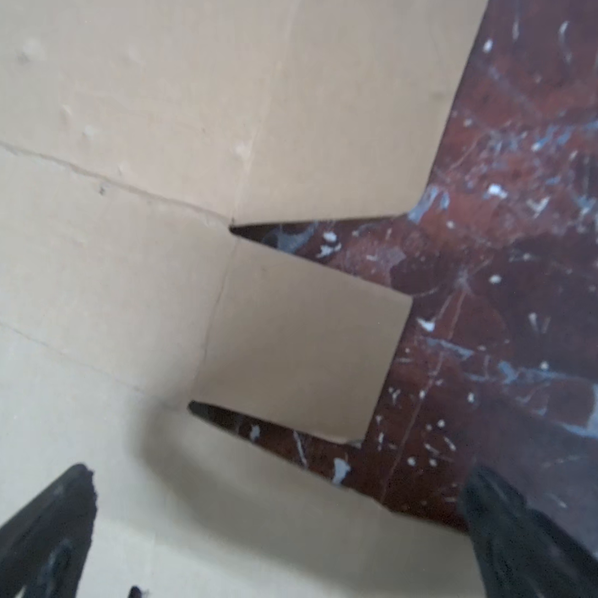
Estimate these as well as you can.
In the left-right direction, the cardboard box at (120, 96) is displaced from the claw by 2 inches left.
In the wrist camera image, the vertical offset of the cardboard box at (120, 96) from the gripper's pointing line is 3 inches up.
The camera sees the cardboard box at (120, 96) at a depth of 4 inches.
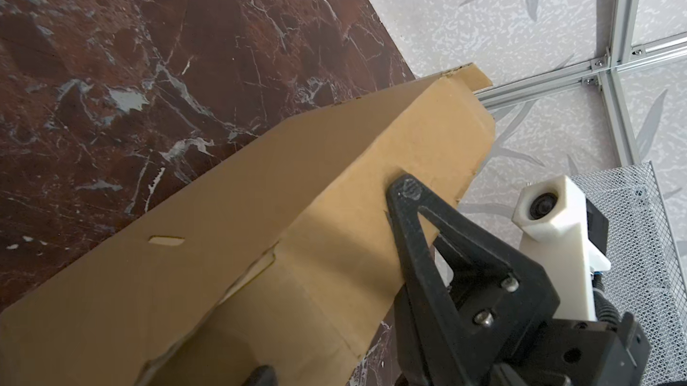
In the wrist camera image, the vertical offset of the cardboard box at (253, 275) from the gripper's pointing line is 1 inch up.
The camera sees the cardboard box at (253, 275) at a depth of 4 inches.
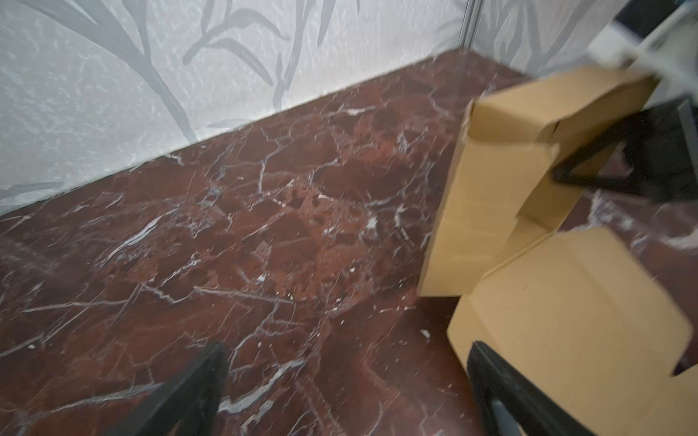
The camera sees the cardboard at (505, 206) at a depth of 7 inches.
